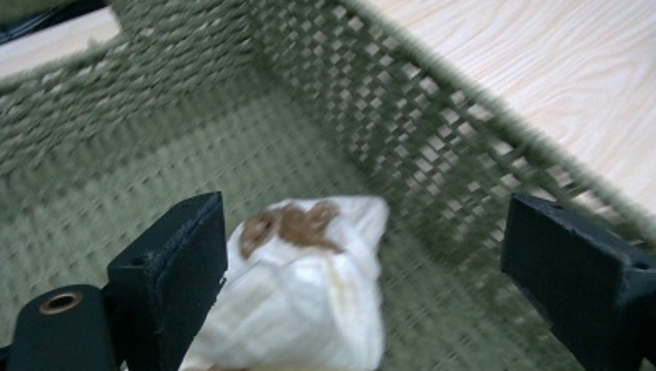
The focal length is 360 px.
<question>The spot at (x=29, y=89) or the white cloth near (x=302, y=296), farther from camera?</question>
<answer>My answer is the spot at (x=29, y=89).</answer>
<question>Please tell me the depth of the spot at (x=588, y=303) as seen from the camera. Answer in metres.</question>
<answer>The depth is 0.068 metres.</answer>
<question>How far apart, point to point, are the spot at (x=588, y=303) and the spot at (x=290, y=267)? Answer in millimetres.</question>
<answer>It comes to 139 millimetres.</answer>
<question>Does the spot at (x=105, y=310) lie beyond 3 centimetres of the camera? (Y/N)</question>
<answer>Y</answer>
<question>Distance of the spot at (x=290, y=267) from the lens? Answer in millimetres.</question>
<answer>Estimated at 187 millimetres.</answer>
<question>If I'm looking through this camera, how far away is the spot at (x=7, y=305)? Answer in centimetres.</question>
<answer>The spot at (x=7, y=305) sits about 21.2 centimetres away.</answer>
